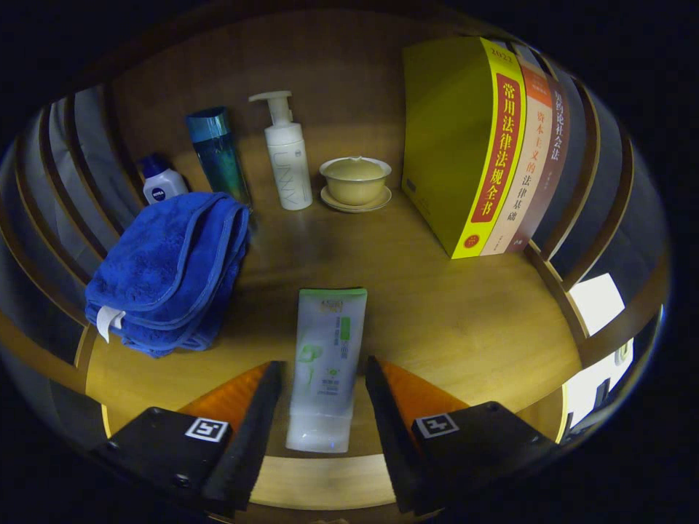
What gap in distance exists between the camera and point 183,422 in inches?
2.00

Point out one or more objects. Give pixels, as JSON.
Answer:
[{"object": "pale lidded cup", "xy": [354, 179]}, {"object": "wooden countertop", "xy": [470, 320]}, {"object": "tall teal bottle", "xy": [218, 154]}, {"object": "white pump bottle", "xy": [286, 153]}, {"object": "thick yellow book", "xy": [461, 138]}, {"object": "folded blue towel", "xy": [168, 274]}]

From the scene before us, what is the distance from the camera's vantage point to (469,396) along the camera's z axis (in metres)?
0.181

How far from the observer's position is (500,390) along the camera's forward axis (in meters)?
0.180

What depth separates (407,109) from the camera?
29.1 cm

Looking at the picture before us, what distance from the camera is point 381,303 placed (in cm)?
26.0

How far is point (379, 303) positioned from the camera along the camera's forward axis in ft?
0.853

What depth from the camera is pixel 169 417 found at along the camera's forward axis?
5.0 cm
